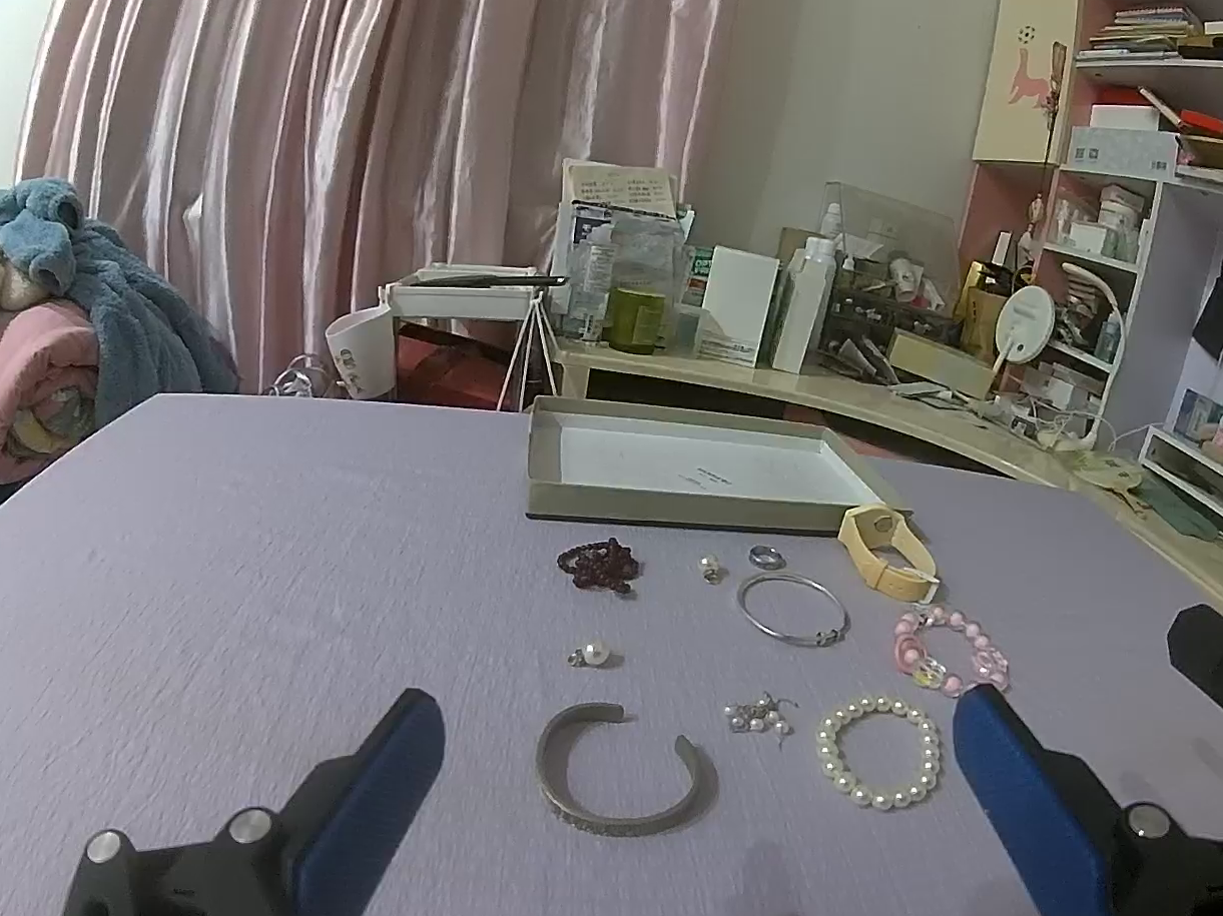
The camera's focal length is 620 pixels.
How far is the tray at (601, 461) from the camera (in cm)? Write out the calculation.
Actual size: about 30.4 cm
Edge pixels: (528, 456), (878, 478)
Size in pixels = sqrt((878 - 528)^2 + (478 - 456)^2) = 351 px
Distance = focal length * actual size / size in pixels = 620 * 30.4 / 351 = 53.7 cm
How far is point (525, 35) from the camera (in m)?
0.844
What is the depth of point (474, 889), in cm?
17.3
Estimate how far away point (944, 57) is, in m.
1.063
